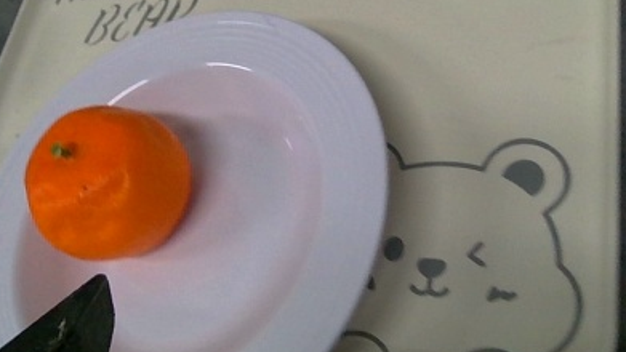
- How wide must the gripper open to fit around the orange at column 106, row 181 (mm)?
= 76
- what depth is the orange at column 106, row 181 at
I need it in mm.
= 280
